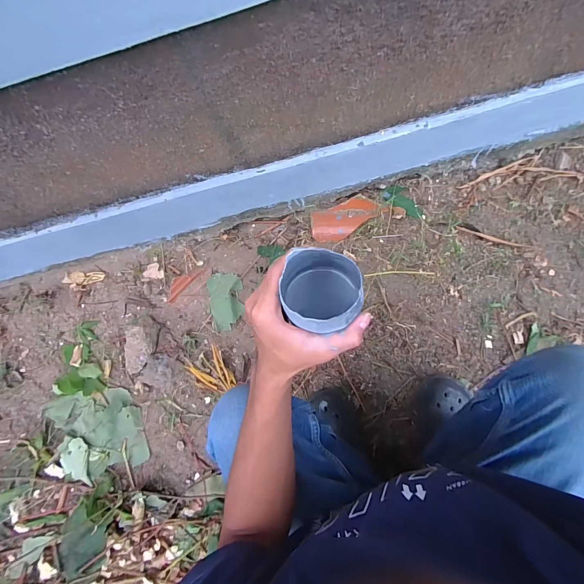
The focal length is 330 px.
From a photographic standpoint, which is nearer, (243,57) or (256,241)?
(243,57)

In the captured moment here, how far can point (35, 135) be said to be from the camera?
1.505 feet

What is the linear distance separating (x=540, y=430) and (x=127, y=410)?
812mm

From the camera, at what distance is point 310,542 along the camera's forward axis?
27.8 cm

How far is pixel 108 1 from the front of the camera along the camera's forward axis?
0.313 m

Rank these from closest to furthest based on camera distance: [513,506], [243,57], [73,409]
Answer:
[513,506], [243,57], [73,409]

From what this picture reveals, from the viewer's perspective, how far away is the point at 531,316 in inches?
28.97

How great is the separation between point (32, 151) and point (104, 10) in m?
0.264

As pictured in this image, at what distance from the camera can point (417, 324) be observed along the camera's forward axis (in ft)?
2.508

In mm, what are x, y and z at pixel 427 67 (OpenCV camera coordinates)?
(205, -340, 495)

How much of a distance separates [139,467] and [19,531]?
0.348 m

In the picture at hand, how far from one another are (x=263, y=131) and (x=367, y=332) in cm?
47.7

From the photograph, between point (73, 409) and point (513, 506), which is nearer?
point (513, 506)

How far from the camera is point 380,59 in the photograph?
461mm

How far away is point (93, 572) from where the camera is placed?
2.318ft

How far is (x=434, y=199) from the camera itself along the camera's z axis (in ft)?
2.652

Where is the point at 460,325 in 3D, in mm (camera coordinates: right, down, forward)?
(388, 77, 754)

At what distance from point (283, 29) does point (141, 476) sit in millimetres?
905

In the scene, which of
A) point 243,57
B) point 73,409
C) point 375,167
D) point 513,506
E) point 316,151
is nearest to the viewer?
point 513,506

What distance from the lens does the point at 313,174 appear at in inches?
26.51

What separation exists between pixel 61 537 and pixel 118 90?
3.073ft

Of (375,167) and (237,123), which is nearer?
(237,123)

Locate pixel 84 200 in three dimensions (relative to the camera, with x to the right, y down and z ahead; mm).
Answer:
(-399, -176, 629)
